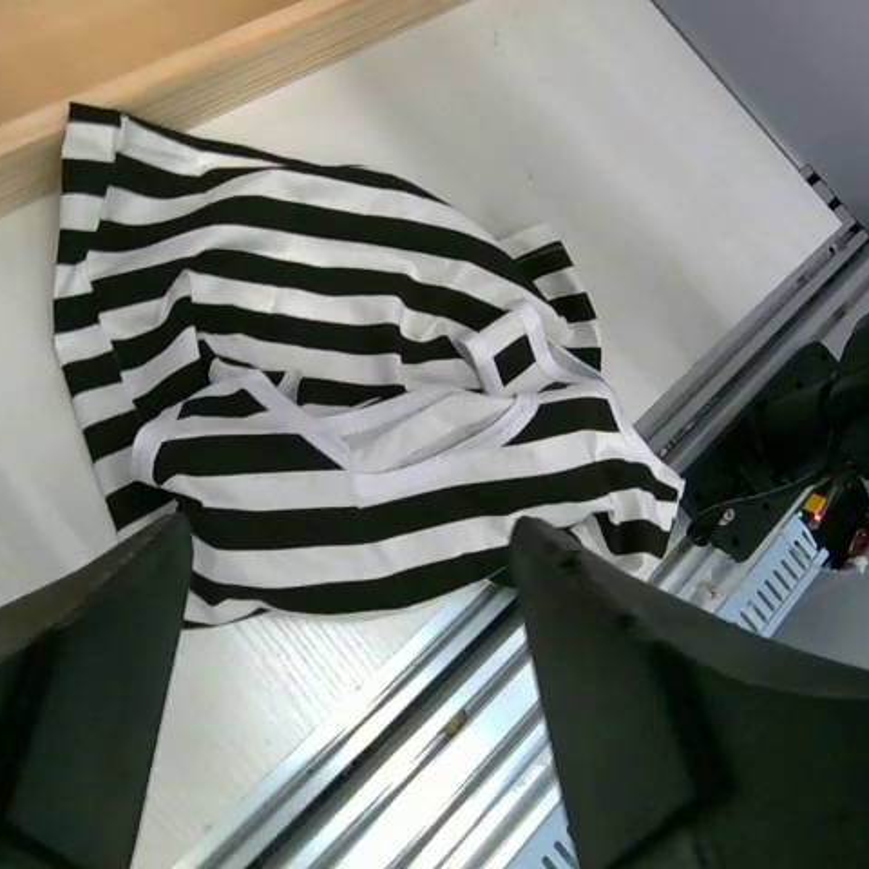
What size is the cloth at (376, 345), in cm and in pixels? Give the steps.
Physical span ≈ 33.8 cm
Endpoints: (64, 370), (596, 329)
Span in the image = sqrt((596 - 64)^2 + (370 - 329)^2) = 534 px
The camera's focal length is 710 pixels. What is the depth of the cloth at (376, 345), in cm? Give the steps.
Depth = focal length * physical span / span in the image = 710 * 33.8 / 534 = 44.9 cm
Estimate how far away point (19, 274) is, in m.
0.41
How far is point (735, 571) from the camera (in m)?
0.48
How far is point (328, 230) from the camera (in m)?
0.46
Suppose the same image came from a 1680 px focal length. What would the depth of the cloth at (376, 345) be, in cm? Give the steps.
Depth = focal length * physical span / span in the image = 1680 * 33.8 / 534 = 106.3 cm
